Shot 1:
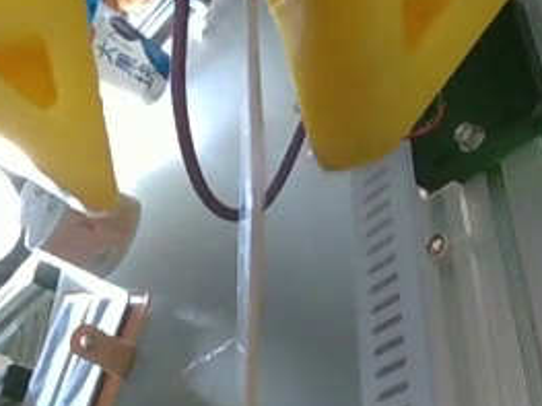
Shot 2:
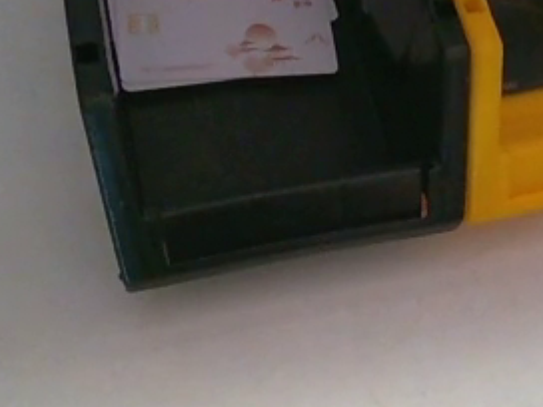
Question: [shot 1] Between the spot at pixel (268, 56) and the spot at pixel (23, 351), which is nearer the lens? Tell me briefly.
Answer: Closer: the spot at pixel (268, 56)

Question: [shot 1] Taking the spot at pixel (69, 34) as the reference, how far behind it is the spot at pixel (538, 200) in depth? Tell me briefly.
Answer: Looks like 26.5 cm.

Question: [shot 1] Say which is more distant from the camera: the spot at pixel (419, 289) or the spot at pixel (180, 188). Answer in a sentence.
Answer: It's the spot at pixel (180, 188).

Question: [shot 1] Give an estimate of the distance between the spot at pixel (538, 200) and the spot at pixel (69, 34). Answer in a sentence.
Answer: It comes to 29.2 cm.

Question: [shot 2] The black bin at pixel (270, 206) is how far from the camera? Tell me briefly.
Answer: Maybe 25.9 cm.

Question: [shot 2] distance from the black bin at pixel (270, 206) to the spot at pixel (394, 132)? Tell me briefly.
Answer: Roughly 7.1 cm.

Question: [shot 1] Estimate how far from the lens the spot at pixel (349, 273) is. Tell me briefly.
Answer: Estimated at 40.7 cm.

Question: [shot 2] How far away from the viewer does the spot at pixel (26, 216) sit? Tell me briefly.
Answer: Maybe 29.9 cm.

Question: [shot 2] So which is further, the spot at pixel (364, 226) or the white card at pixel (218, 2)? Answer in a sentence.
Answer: The white card at pixel (218, 2), it's more distant.

